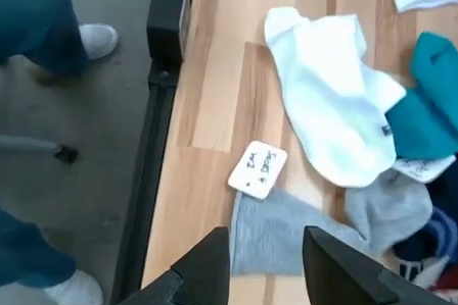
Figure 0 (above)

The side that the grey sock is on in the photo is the right.
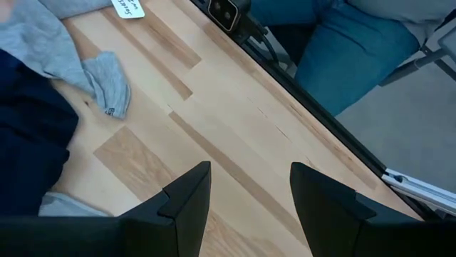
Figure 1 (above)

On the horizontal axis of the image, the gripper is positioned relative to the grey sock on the right.
